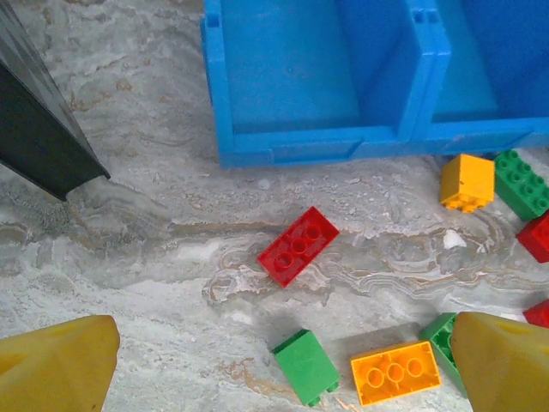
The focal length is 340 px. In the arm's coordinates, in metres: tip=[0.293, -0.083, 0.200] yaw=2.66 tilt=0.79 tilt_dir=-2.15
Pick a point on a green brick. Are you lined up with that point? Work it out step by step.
Green brick: at (306, 366)
Going straight down, the gripper lands at: (259, 329)
Gap right in the picture: about 0.032 m
Gap up in the picture: about -0.025 m
Picture right, in the arm's axes = (cos(yaw), sin(yaw)) = (cos(2.66), sin(2.66)) = (-0.886, 0.463)
Picture up, in the arm's axes = (-sin(yaw), cos(yaw)) = (-0.463, -0.886)
Move = gap right * picture right + gap up * picture up = 0.032 * (-0.886, 0.463) + (-0.025) * (-0.463, -0.886) = (-0.017, 0.037) m
Goal = tip + move = (0.293, -0.083) + (-0.017, 0.037) = (0.276, -0.046) m
Distance to move = sqrt((-0.017)^2 + 0.037^2) = 0.041 m
Lined up (within 0.02 m)? 0.041 >= 0.02, so no
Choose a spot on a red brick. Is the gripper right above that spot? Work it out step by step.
Red brick: at (298, 245)
Going straight down, the gripper lands at: (259, 329)
Gap right in the picture: about 0.029 m
Gap up in the picture: about 0.064 m
Picture right, in the arm's axes = (cos(yaw), sin(yaw)) = (cos(2.66), sin(2.66)) = (-0.886, 0.463)
Picture up, in the arm's axes = (-sin(yaw), cos(yaw)) = (-0.463, -0.886)
Move = gap right * picture right + gap up * picture up = 0.029 * (-0.886, 0.463) + 0.064 * (-0.463, -0.886) = (-0.055, -0.043) m
Goal = tip + move = (0.293, -0.083) + (-0.055, -0.043) = (0.238, -0.126) m
Distance to move = sqrt((-0.055)^2 + (-0.043)^2) = 0.070 m
Lined up (within 0.02 m)? 0.070 >= 0.02, so no
